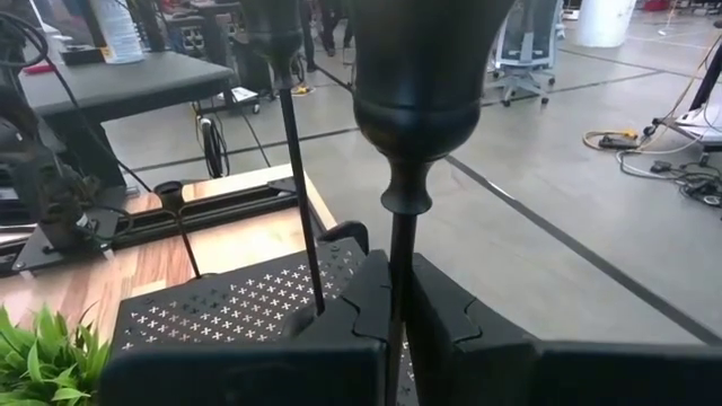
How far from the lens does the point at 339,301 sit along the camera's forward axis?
0.238ft

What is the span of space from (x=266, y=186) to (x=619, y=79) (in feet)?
12.481

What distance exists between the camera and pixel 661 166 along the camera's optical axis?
192.6cm

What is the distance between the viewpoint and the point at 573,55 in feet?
13.182

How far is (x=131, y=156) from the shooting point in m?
2.540

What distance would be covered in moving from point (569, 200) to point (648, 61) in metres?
3.027

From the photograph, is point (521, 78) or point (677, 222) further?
point (521, 78)

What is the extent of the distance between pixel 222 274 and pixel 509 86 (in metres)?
3.280

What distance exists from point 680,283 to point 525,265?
1.785 ft

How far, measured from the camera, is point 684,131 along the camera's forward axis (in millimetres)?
1999

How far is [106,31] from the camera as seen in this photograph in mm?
1021

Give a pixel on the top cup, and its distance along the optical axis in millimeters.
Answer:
(423, 68), 68 millimeters

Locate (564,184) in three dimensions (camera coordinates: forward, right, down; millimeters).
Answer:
(1953, 1090, -103)

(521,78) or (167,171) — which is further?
(521,78)

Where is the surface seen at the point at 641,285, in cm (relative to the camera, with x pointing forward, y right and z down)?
(136.6, 105.5, 31.0)

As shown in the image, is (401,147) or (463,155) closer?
(401,147)

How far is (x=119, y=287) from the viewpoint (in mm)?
499

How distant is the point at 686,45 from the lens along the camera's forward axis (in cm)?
411.1
